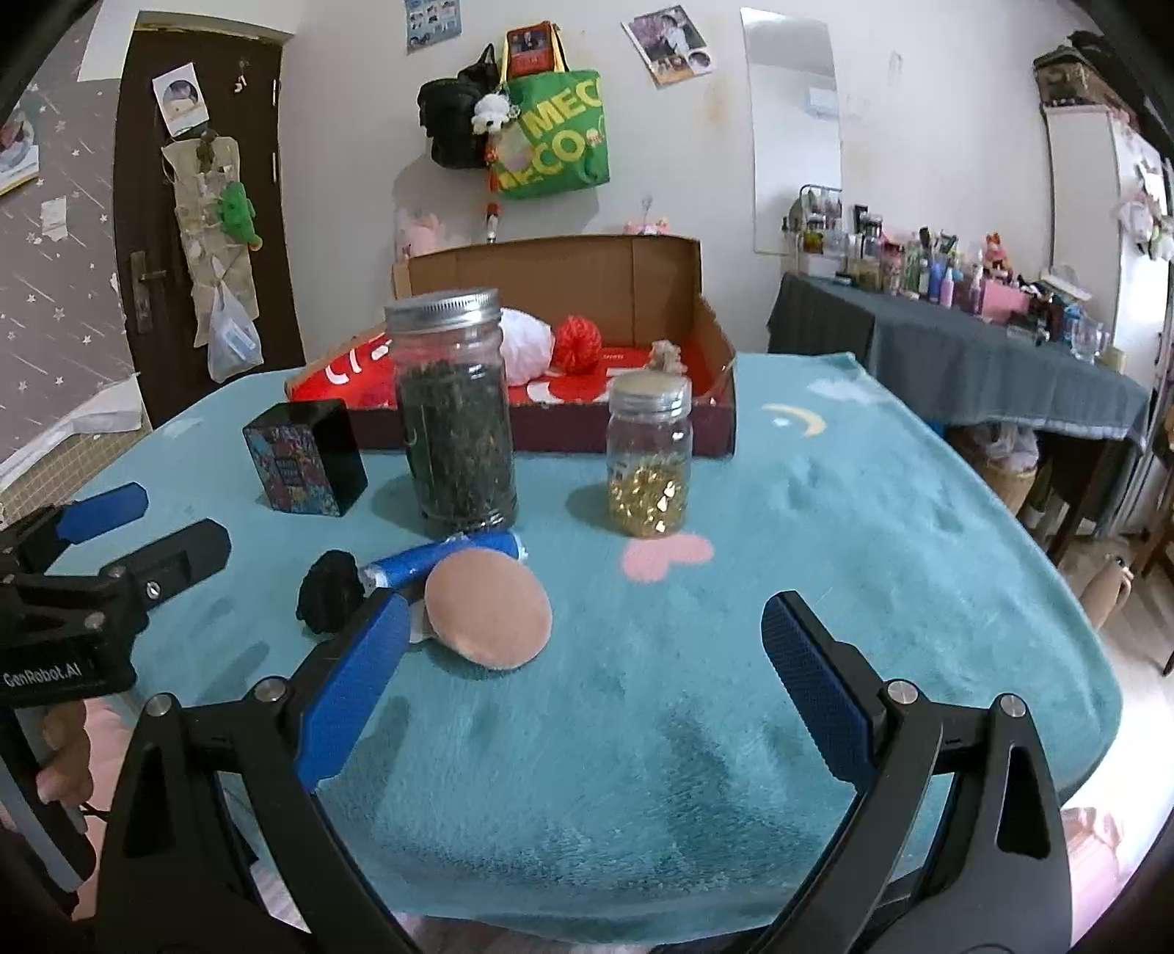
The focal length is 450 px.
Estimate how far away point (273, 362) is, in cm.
144.6
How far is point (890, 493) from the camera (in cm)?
25.4
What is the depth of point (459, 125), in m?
0.96
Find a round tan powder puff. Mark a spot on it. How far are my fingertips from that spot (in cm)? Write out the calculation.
Where the fingertips would meet: at (588, 593), depth ≈ 12.9 cm
Round tan powder puff: at (486, 604), depth ≈ 17.0 cm
Forward = object depth − fingertip depth = 17.0 − 12.9 = 4.1 cm
Right of the fingertips ≈ -3.9 cm
Down from the fingertips ≈ 1.7 cm
Distance = √(forward² + right² + down²) = √(4.1² + (-3.9)² + 1.7²) = 5.9 cm
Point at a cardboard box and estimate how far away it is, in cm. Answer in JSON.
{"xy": [637, 286], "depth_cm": 49.0}
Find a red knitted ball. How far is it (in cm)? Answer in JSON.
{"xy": [577, 339], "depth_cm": 43.8}
